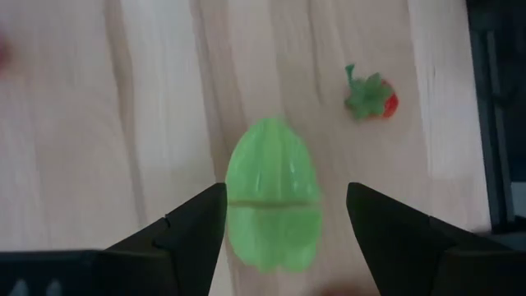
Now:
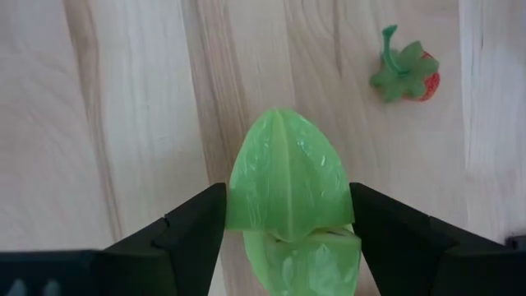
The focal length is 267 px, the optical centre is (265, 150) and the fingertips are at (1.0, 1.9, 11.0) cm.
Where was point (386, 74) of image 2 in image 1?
[355, 98]
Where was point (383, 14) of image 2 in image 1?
[353, 52]
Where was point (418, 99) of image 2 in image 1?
[381, 116]
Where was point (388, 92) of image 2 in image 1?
[358, 111]
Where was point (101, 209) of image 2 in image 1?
[131, 207]
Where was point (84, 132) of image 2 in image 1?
[120, 147]
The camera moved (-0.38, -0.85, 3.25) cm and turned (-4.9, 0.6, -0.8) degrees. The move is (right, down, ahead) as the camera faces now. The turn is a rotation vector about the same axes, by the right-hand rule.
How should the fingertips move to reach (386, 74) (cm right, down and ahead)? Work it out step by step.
Match in image 1: (355, 98)
Lens distortion: small
Corrected for the turn = (355, 98) rotated by (4.9, -0.6, 0.8) degrees = (355, 75)
Parallax in x = 355 - 386 = -31 px
Pixels from centre = 355 - 265 = 90 px
Depth = (focal length × move right - pixels from centre × move ahead) / parallax = (267 × (-0.38) - 90 × 3.25) / (-31) = (-101.46 - 292.5) / (-31) = -393.96 / (-31) = 12.7 cm
Right of the camera = (x - centre x) × depth / focal length = (386 - 265) × 12.7 / 267 = 5.8 cm
Down from the camera = (y - centre y) × depth / focal length = (74 - 150) × 12.7 / 267 = -3.6 cm
Offset = (right, down, depth) - fingertips = (5.8, -3.6, 12.7) - (1.0, 1.9, 11.0) = (4.8, -5.5, 1.7) cm
Would the fingertips close on that exact spot? no
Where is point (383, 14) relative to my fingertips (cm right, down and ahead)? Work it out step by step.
Match in image 1: (353, 52)
Lens distortion: small
Corrected for the turn = (353, 52) rotated by (4.9, -0.6, 0.8) degrees = (355, 27)
Parallax in x = 355 - 383 = -28 px
Pixels from centre = 355 - 265 = 90 px
Depth = (focal length × move right - pixels from centre × move ahead) / parallax = (267 × (-0.38) - 90 × 3.25) / (-28) = (-101.46 - 292.5) / (-28) = -393.96 / (-28) = 14.1 cm
Right of the camera = (x - centre x) × depth / focal length = (383 - 265) × 14.1 / 267 = 6.2 cm
Down from the camera = (y - centre y) × depth / focal length = (14 - 150) × 14.1 / 267 = -7.2 cm
Offset = (right, down, depth) - fingertips = (6.2, -7.2, 14.1) - (1.0, 1.9, 11.0) = (5.2, -9.1, 3.1) cm
Would the fingertips close on that exact spot? no
